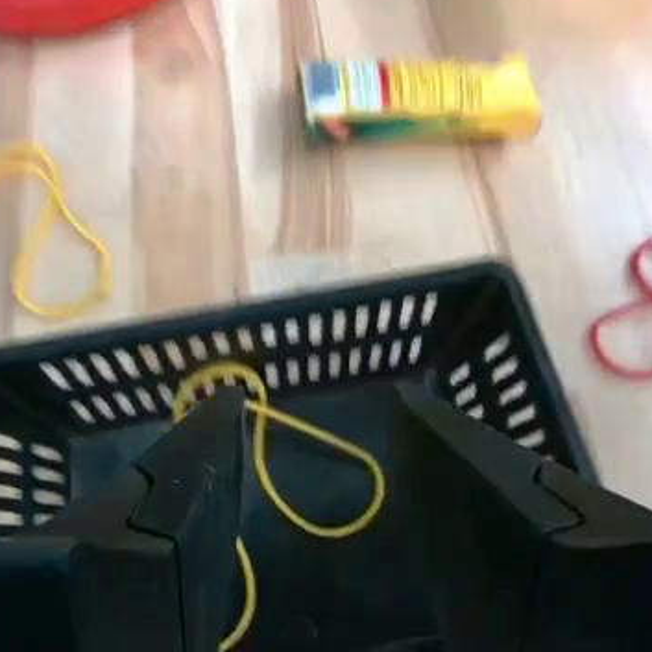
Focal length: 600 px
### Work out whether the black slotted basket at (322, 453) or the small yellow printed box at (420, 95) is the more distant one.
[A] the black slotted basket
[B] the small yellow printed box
[B]

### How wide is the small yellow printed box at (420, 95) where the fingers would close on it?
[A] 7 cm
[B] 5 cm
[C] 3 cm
[C]

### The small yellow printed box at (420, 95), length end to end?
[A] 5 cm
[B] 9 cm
[B]

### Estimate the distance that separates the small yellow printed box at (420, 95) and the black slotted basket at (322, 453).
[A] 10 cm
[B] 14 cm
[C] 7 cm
[B]

